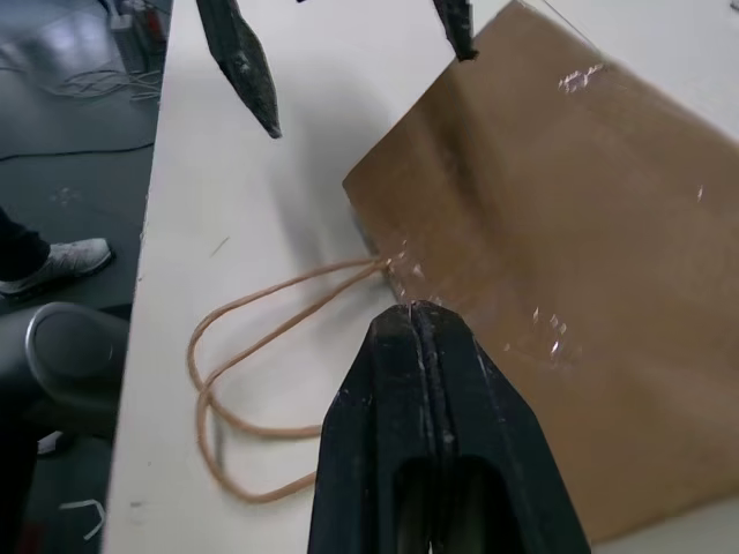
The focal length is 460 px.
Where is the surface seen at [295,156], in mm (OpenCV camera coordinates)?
(-45, -78, 299)

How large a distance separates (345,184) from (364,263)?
0.05 metres

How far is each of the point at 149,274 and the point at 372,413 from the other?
21.2 cm

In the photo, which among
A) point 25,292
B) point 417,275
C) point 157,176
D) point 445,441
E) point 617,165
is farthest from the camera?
point 25,292

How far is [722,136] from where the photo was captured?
0.13 m

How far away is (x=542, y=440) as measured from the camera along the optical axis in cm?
6.0

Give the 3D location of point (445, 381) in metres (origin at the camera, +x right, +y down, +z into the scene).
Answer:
(0.012, 0.015, 0.066)

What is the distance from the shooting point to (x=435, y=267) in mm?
201

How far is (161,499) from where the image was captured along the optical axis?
0.17 m

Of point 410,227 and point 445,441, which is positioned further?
point 410,227

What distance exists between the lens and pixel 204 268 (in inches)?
9.52

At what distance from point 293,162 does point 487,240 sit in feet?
0.52

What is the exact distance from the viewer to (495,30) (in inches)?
7.52

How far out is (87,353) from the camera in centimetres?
34.1

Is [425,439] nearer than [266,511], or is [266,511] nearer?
[425,439]

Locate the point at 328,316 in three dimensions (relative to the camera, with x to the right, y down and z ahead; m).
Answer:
(-0.017, 0.020, 0.222)

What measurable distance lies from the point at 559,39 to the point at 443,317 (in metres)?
0.15

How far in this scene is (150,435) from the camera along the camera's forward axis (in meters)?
0.19

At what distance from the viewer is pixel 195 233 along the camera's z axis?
258mm

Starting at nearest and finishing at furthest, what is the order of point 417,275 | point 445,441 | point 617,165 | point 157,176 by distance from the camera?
point 445,441
point 617,165
point 417,275
point 157,176

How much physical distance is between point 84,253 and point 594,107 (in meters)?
1.26

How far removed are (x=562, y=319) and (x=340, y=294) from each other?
11.4 centimetres
